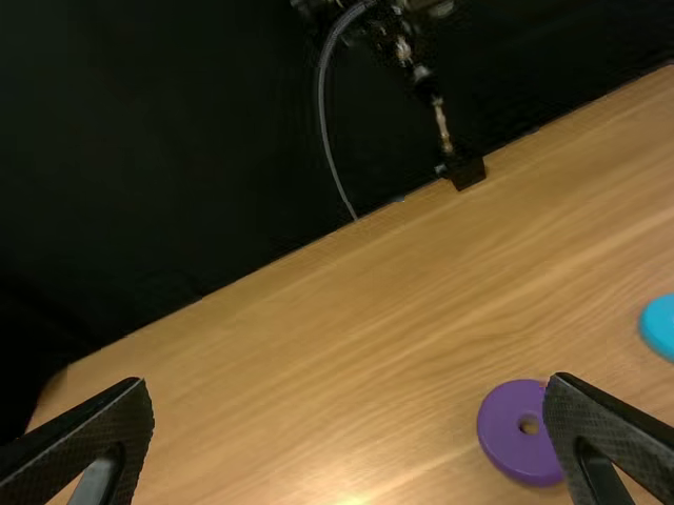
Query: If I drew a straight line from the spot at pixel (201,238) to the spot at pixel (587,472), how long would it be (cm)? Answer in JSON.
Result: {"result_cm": 64.0}
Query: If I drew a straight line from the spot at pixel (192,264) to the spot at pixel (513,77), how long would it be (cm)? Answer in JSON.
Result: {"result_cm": 59.6}
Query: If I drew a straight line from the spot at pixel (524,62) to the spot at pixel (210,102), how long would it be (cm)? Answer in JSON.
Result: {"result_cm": 48.2}
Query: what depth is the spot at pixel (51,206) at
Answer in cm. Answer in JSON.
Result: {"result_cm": 55.9}
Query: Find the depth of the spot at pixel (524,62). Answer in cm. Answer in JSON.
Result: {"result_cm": 64.0}
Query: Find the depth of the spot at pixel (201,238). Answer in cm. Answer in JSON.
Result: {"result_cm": 64.9}
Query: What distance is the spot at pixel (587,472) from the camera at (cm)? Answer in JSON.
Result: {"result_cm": 6.7}
